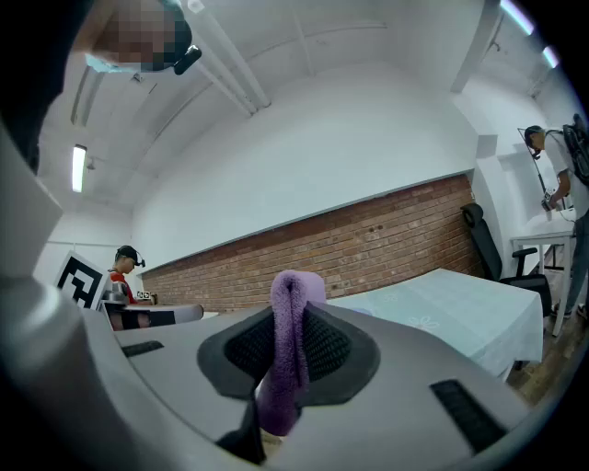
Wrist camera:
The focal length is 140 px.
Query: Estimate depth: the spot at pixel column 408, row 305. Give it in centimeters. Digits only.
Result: 55.1
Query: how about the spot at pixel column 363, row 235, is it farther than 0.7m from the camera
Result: yep
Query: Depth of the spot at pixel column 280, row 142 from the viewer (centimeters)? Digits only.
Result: 109.8
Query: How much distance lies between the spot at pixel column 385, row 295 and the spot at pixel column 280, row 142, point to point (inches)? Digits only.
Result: 56.5
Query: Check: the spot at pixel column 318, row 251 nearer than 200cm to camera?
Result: yep
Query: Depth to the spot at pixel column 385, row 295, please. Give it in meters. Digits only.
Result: 0.751
